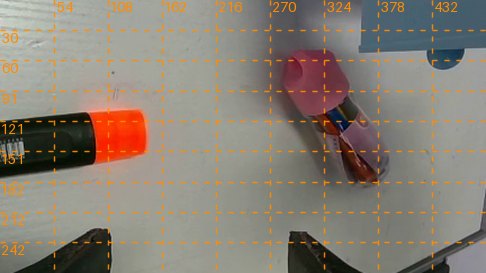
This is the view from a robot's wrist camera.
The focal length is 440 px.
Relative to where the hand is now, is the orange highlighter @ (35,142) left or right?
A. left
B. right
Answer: A.
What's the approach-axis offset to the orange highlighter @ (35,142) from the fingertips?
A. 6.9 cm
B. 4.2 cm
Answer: A.
